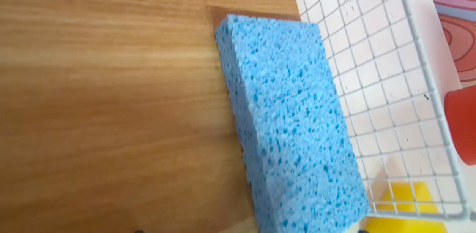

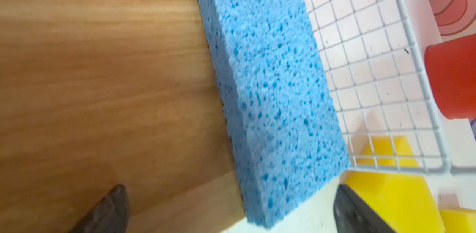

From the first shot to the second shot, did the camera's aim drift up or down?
down
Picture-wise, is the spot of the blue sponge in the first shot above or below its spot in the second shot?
below
